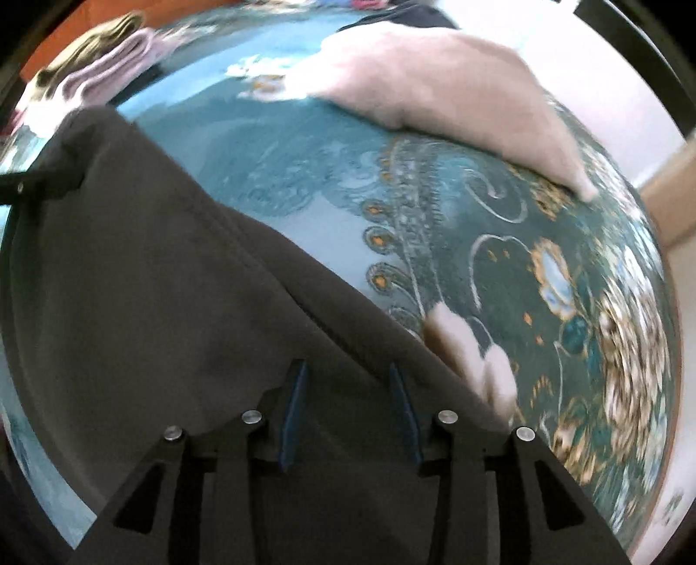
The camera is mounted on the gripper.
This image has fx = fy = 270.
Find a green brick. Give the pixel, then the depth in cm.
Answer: I don't see a green brick.
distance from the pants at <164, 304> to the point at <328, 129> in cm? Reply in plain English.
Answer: Straight-line distance, the pants at <164, 304> to the point at <328, 129>: 19.8 cm.
